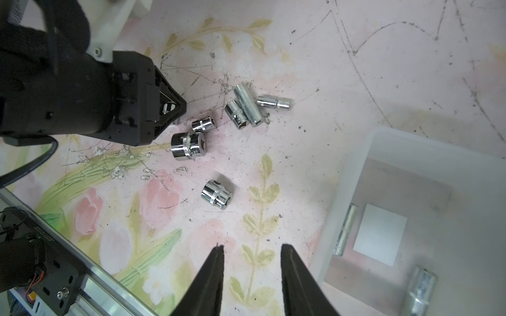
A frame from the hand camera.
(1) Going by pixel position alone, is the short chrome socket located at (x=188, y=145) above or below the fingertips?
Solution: above
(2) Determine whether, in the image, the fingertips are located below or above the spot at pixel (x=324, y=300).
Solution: above
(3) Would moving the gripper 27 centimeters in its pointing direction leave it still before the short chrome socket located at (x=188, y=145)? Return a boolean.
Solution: false
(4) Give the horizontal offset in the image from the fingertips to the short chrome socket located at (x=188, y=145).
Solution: 2.8 inches left
